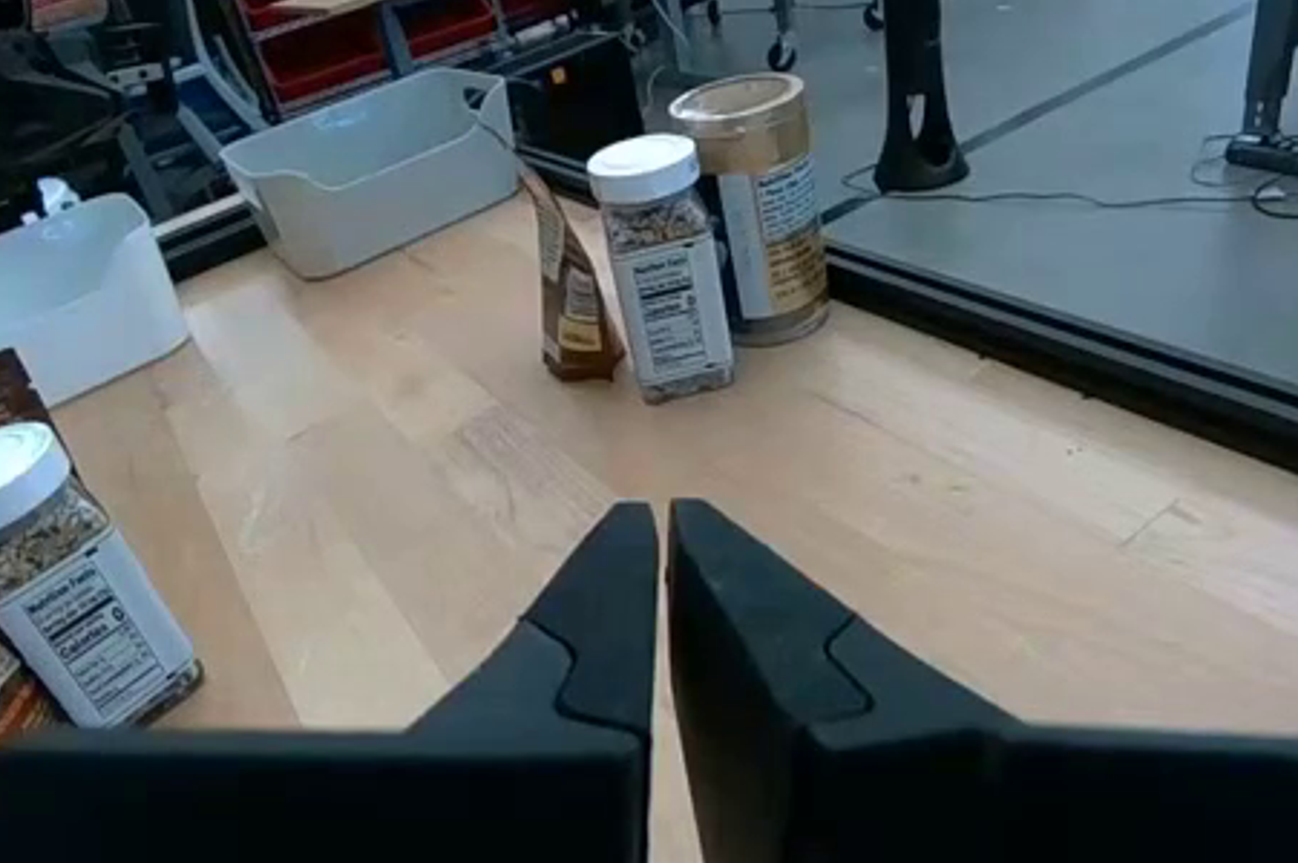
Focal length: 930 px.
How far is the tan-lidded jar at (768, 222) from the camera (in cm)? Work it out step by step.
True size ≈ 11.9 cm
Edge pixels: (732, 78), (797, 337)
Size in the image = √((797 - 732)² + (337 - 78)²) = 267 px
Distance = focal length · true size / size in the image = 930 · 11.9 / 267 = 41.4 cm
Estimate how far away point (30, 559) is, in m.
0.277
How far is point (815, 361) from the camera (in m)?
0.412
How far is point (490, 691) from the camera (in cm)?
6.2
